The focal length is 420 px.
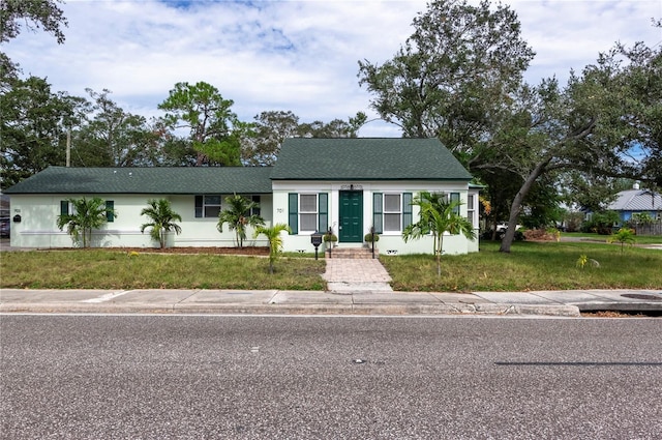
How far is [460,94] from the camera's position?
29500mm

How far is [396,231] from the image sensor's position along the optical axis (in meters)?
18.2

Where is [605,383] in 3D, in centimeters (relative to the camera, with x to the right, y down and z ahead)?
(294, 175, 444)

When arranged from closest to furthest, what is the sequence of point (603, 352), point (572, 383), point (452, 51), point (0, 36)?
point (572, 383) < point (603, 352) < point (0, 36) < point (452, 51)

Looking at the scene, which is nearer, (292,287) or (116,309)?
(116,309)

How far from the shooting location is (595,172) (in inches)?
630

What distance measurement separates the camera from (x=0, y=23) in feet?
55.3

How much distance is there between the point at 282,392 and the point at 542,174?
19614mm

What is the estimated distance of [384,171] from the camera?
61.6 feet

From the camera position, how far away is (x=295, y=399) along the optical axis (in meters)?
3.99

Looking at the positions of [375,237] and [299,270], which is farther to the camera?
[375,237]

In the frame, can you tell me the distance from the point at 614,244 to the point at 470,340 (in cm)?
2689

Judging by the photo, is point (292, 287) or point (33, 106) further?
point (33, 106)

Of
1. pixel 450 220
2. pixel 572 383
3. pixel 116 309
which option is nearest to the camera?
pixel 572 383

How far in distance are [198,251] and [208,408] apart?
15.7 m

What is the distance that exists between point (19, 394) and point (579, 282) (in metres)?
11.8

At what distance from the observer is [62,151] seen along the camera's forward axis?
33062 millimetres

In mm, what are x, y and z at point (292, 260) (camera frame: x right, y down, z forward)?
(-1409, 1466, 15086)

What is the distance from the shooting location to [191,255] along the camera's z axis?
54.2ft

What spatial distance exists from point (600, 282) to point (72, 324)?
39.5 feet

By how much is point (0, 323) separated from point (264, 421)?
609cm

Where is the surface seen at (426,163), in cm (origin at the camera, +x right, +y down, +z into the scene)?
(453, -269, 1966)

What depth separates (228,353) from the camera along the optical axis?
5410 millimetres
